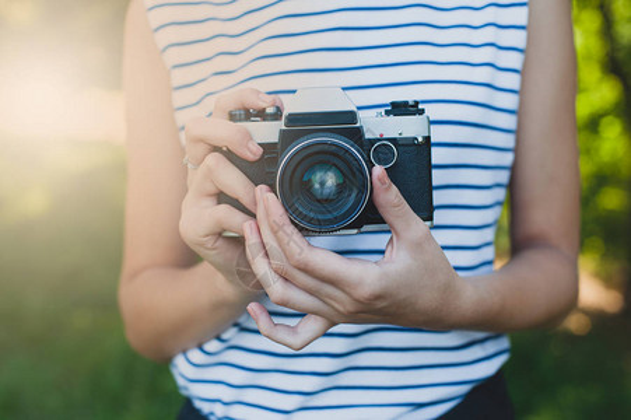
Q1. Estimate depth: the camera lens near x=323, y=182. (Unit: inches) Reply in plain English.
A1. The camera lens near x=323, y=182 sits 23.3 in from the camera.

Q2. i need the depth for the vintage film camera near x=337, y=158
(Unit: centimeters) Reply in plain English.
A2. Relative to the camera, the vintage film camera near x=337, y=158 sits at a depth of 58.9 cm.

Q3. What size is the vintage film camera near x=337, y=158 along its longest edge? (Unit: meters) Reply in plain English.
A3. The estimate for the length of the vintage film camera near x=337, y=158 is 0.136 m.

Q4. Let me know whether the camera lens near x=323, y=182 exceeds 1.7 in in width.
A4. yes

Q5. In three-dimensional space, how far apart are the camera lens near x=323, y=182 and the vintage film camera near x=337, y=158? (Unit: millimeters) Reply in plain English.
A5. The distance from the camera lens near x=323, y=182 to the vintage film camera near x=337, y=158 is 18 mm.

